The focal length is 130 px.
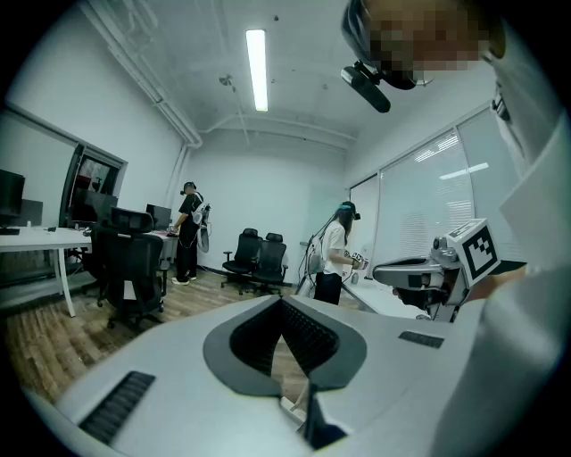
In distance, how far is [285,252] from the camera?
2.780m

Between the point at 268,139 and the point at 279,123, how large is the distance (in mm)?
454

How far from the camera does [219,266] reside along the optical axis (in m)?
2.736

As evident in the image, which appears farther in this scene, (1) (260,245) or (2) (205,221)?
(1) (260,245)

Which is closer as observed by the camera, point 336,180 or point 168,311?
point 168,311

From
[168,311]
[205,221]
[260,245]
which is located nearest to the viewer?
[168,311]

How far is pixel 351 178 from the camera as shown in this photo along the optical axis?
2589mm

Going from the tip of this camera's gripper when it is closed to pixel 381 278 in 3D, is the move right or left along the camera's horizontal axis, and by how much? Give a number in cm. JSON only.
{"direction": "right", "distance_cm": 14.7}

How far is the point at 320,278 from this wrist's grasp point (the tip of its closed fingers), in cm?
128.6

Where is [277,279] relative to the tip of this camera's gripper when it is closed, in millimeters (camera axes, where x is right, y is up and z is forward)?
(-100, -769, 1947)

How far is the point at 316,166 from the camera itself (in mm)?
2851

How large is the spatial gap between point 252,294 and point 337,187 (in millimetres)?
2818

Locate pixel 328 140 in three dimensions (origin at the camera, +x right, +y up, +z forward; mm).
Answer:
(1042, 1991, 2644)

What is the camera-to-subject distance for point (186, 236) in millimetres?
1893

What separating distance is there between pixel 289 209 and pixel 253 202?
76.7 centimetres

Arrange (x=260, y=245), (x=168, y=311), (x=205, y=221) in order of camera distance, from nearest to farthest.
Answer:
(x=168, y=311) < (x=205, y=221) < (x=260, y=245)

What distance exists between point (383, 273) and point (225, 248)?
293.5 cm

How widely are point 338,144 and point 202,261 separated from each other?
405.8 cm

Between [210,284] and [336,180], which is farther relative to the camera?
[336,180]

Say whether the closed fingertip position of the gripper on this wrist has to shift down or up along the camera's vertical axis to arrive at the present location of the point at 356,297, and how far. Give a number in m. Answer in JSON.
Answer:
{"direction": "down", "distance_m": 0.571}

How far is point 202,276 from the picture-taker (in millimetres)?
2414

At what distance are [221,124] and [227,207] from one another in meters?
1.984

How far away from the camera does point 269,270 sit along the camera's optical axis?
246.8 cm

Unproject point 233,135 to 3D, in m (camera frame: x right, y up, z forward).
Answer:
(-1.190, 2.245, 2.752)

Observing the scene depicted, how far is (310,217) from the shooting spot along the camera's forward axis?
9.189 ft

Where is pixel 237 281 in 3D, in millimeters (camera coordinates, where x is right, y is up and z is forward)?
(-910, -1082, 2542)

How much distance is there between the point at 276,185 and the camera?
279.5cm
